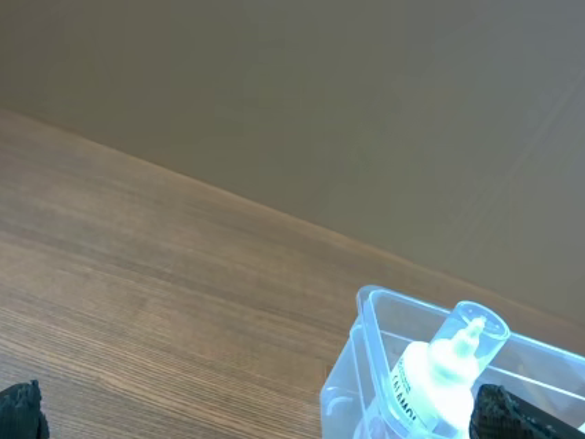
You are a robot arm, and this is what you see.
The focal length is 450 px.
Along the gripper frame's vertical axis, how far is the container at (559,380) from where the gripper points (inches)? Down by 6.4 inches.
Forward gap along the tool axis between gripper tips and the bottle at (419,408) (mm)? 107 millimeters.
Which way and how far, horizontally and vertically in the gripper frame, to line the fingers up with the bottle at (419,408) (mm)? Right by 86 millimeters, then down by 110 millimeters.
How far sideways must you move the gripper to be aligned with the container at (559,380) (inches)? Right by 8.8 inches.
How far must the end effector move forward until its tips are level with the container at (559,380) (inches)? 7.3 inches.
